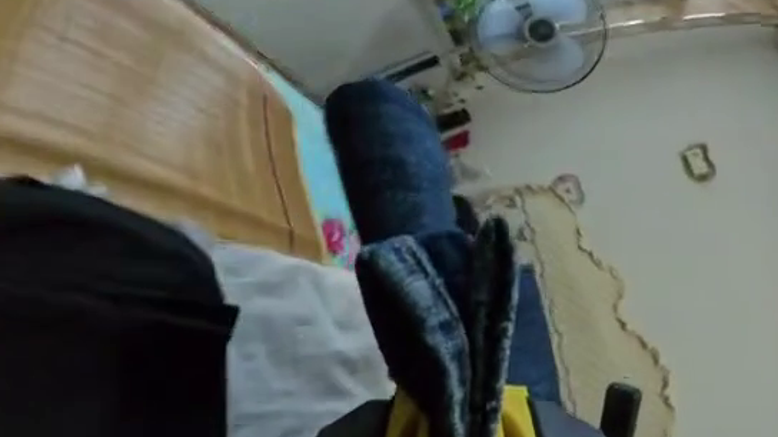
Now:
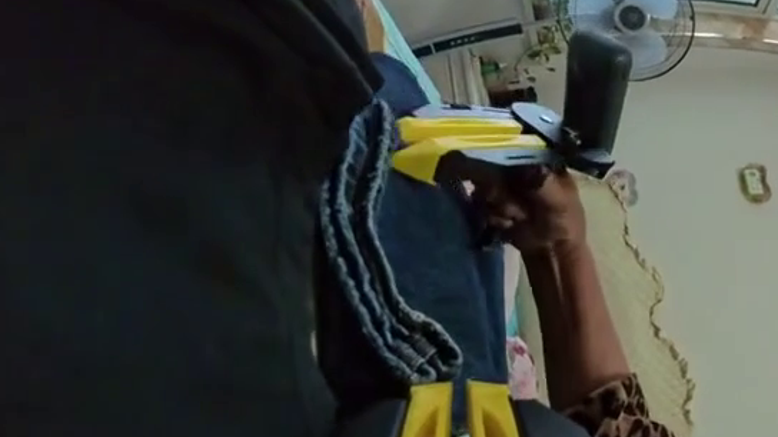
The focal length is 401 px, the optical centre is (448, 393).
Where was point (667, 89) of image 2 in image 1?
[597, 85]
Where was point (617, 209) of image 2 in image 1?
[565, 213]
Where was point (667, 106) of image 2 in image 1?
[601, 102]
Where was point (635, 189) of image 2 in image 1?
[581, 190]
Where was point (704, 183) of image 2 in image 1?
[648, 173]
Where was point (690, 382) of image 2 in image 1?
[663, 369]
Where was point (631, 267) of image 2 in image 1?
[588, 270]
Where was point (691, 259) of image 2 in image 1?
[646, 250]
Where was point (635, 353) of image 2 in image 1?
[603, 348]
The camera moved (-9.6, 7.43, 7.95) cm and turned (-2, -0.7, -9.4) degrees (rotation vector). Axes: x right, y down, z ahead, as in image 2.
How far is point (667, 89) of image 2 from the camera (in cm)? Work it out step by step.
Same point in image 1: (597, 85)
Lens distortion: too large to triangulate
Depth by eye ≈ 222.3 cm
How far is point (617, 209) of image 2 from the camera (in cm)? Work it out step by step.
Same point in image 1: (565, 213)
Lens distortion: too large to triangulate
Depth by eye ≈ 232.0 cm
